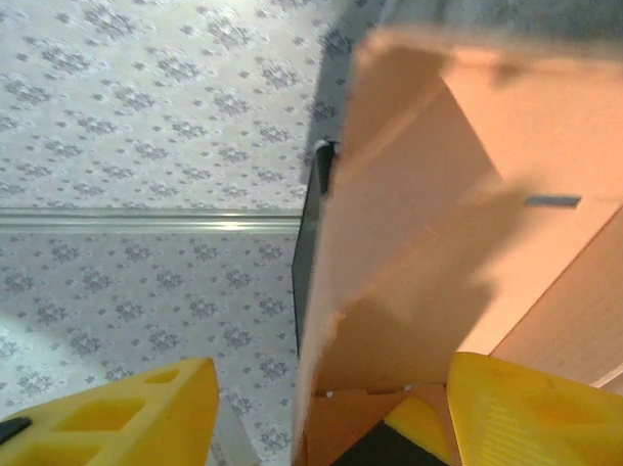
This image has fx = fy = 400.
the box located at (481,174) L/R ... Right.
viewer distance to the box located at (481,174) ... 69 millimetres.
Fingers up or down in cam image for the box located at (481,174) ... Up.
